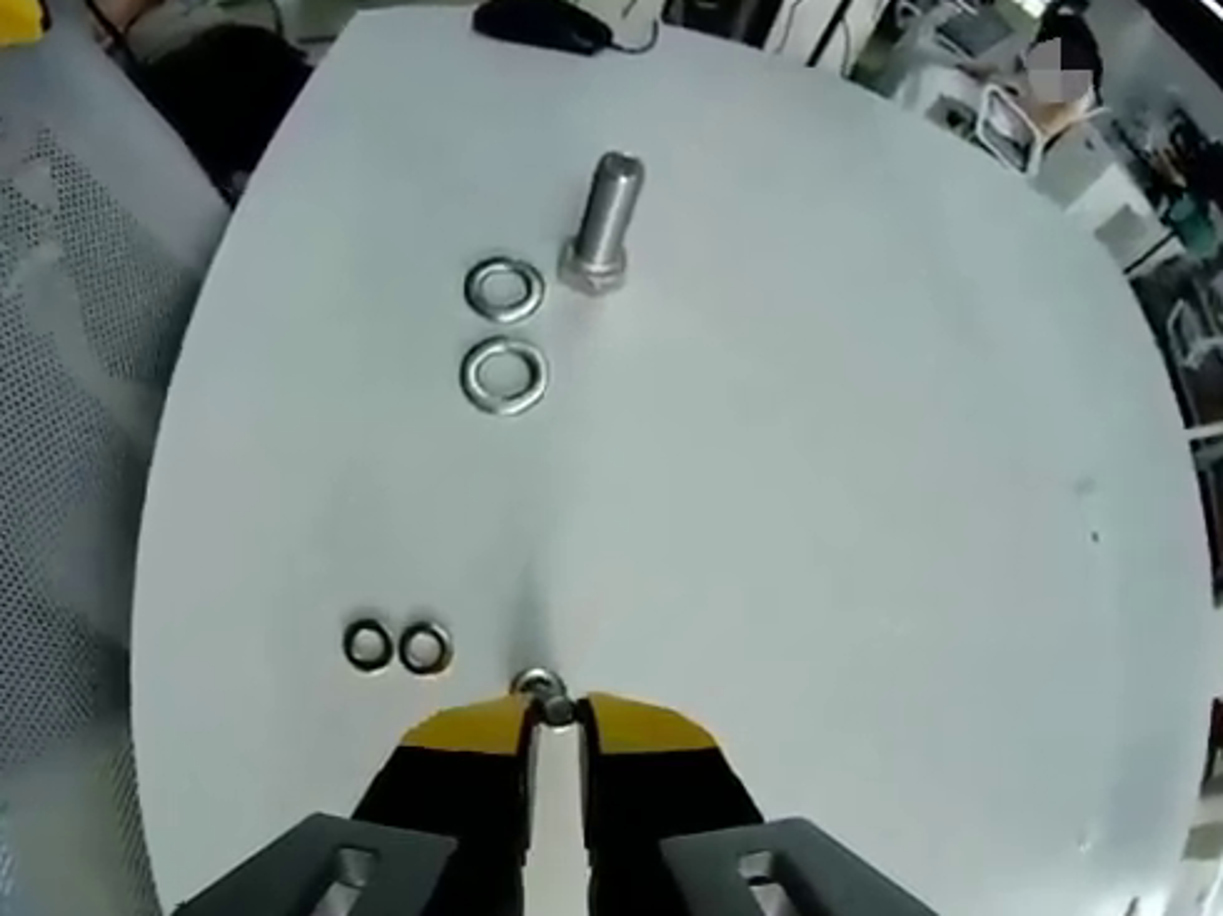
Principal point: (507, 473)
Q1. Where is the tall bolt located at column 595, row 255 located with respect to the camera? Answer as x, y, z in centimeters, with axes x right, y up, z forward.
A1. [2.3, 8.7, 21.4]

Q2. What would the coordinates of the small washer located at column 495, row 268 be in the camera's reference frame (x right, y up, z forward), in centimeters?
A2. [-2.1, 8.7, 22.8]

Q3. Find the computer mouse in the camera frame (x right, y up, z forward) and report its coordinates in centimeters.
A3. [-0.5, 33.3, 29.3]

